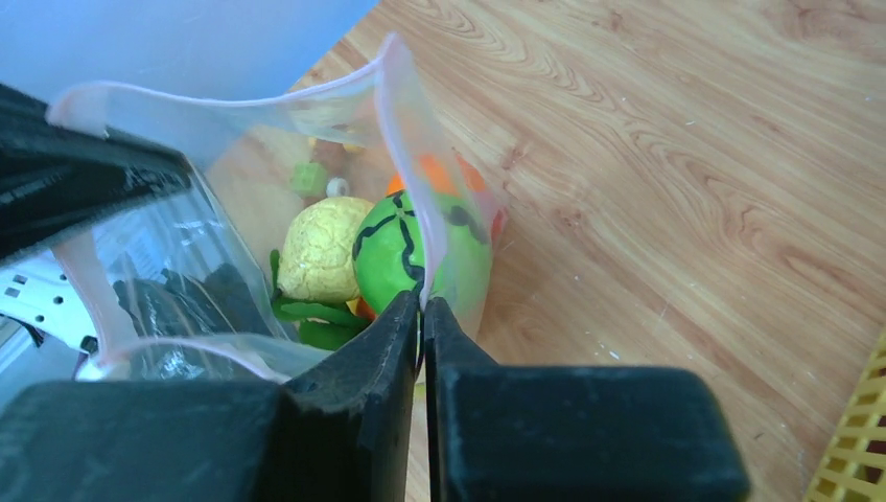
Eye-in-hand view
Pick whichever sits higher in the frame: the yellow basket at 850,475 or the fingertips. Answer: the fingertips
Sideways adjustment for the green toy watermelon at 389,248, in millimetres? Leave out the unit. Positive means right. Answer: -19
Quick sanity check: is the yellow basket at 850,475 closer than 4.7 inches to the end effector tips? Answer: no
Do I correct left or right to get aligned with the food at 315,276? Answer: left
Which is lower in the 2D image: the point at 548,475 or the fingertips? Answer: the point at 548,475
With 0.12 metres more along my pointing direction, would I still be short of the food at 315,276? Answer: no
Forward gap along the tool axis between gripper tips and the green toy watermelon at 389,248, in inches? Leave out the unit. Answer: 2.5
